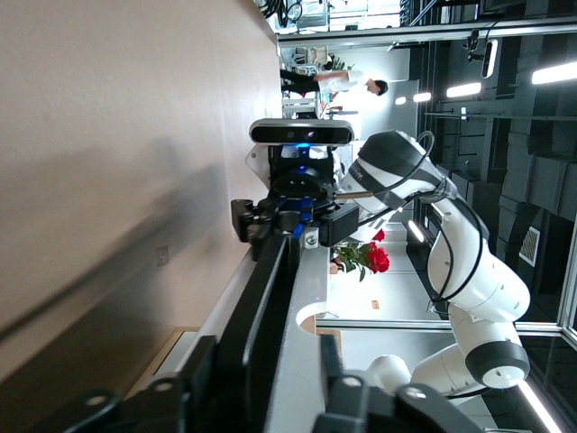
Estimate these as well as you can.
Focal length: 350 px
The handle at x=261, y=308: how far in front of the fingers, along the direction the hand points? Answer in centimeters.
1.2 cm
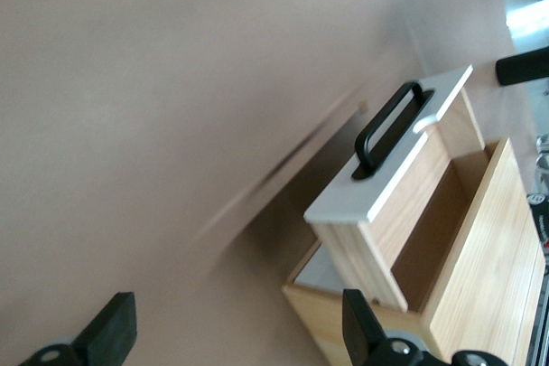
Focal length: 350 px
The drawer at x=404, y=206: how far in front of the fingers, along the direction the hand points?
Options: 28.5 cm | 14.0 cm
28.5 cm
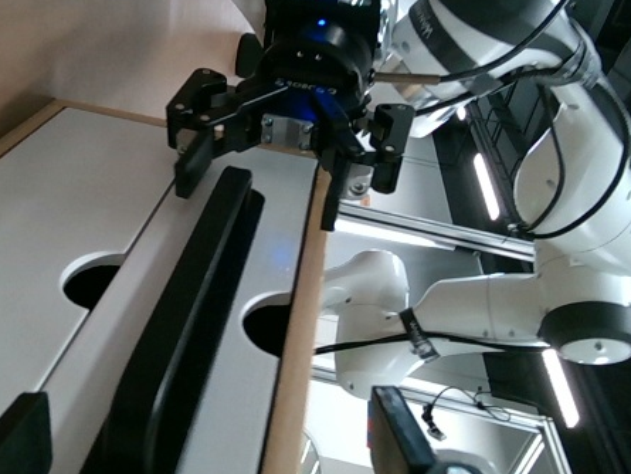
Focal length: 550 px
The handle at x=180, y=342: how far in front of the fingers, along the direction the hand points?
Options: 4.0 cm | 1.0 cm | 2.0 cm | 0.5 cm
2.0 cm
